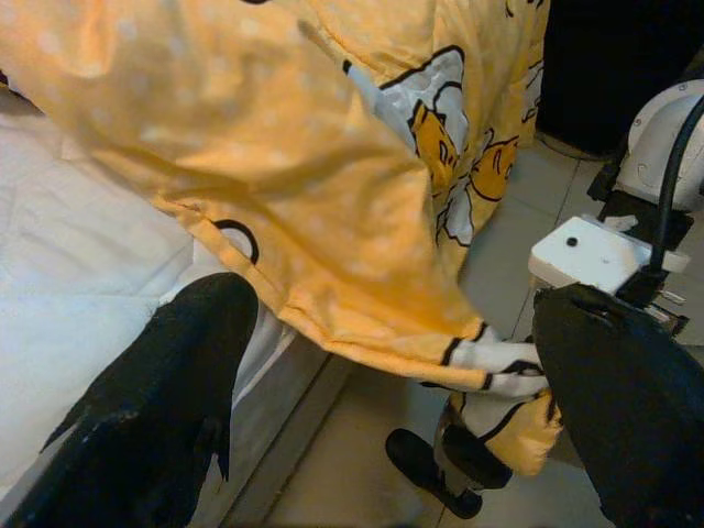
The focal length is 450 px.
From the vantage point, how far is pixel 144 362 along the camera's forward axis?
0.066 m

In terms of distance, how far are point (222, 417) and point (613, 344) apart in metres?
0.069

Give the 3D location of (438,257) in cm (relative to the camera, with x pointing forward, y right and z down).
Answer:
(35.7, 6.5, -0.7)

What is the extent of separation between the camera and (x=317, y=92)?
0.286 metres

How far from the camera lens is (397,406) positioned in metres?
0.856

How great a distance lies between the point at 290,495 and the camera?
77.7cm

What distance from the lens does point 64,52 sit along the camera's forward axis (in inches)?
9.31

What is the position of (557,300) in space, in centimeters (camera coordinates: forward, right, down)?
(9.4, 4.2, 0.7)

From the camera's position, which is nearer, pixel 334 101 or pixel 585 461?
pixel 585 461

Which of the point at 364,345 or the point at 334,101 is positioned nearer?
the point at 334,101

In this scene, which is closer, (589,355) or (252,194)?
(589,355)

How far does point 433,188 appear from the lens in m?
0.513

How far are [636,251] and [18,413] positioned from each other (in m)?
0.343

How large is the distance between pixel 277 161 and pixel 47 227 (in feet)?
0.522

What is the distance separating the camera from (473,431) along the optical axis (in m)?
0.400

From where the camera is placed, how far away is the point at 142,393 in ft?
0.198

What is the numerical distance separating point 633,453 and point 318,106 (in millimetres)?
265

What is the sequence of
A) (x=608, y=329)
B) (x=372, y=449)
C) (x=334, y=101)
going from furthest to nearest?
(x=372, y=449) → (x=334, y=101) → (x=608, y=329)

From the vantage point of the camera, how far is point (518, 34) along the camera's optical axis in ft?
2.137

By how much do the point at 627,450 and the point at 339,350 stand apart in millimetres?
274

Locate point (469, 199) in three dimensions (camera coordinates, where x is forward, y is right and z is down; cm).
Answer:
(81.3, 20.3, -12.2)

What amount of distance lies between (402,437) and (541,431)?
0.512m

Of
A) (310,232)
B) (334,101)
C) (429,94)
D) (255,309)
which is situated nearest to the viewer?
(255,309)
